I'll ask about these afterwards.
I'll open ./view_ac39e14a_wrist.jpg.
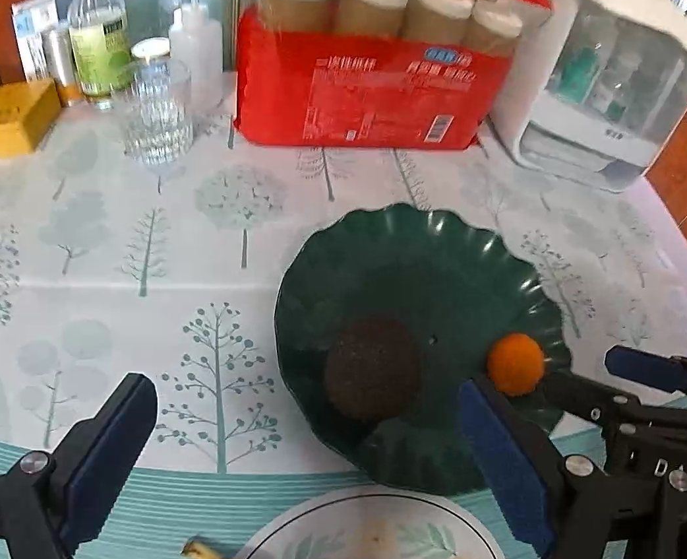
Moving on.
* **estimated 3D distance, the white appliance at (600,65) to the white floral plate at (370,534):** 52.5cm
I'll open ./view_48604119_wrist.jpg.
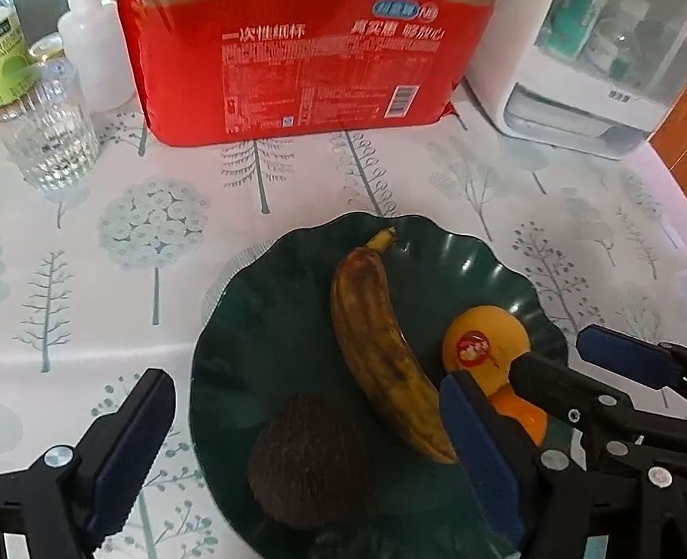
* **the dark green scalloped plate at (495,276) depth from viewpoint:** 27.5cm
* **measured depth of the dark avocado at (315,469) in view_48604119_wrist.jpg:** 16.2cm
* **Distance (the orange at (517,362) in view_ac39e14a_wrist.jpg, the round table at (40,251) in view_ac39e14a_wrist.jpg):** 40.7cm
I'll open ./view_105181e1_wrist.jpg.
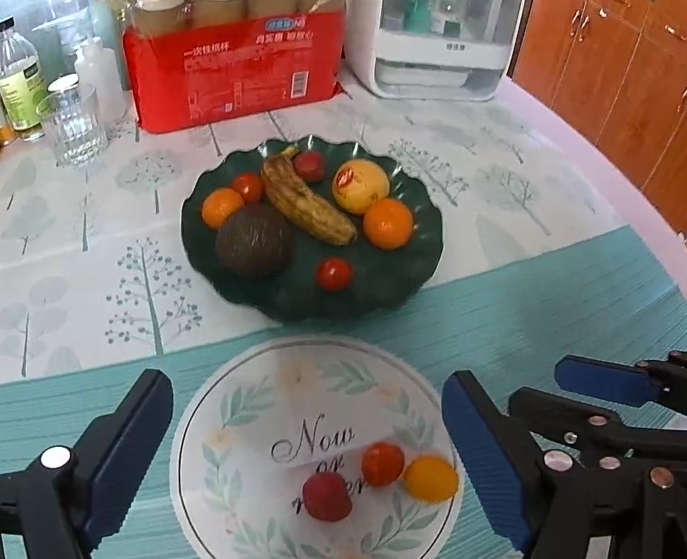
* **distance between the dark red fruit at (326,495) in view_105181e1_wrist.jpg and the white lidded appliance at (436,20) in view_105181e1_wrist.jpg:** 58.7cm
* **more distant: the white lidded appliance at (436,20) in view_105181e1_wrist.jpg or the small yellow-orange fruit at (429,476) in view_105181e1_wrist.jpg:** the white lidded appliance
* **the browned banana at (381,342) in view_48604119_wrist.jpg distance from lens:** 21.6cm
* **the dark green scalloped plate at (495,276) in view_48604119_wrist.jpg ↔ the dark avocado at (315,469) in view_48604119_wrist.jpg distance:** 18.5cm
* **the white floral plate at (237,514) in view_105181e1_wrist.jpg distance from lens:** 22.6cm
